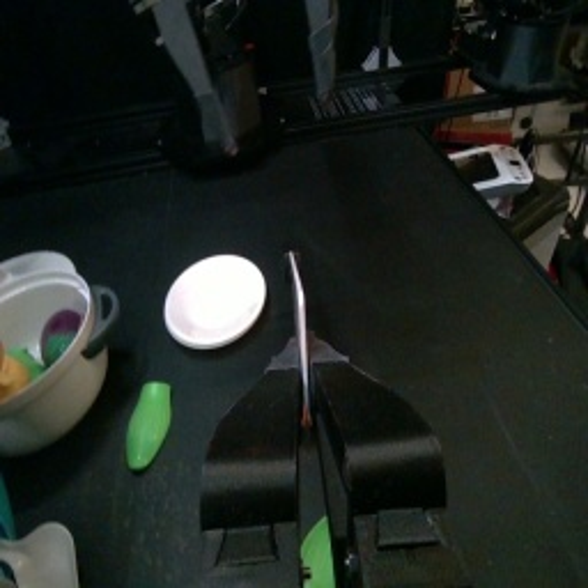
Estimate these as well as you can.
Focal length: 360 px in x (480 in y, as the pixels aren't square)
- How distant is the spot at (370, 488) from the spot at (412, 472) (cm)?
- Close to 0.9 centimetres.
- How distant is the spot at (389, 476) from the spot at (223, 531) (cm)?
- Close to 3.3 centimetres.
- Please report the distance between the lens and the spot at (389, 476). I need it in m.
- It's about 0.071 metres away.
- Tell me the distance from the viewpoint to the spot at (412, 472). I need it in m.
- It's 0.071 metres away.
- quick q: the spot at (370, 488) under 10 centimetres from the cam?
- yes
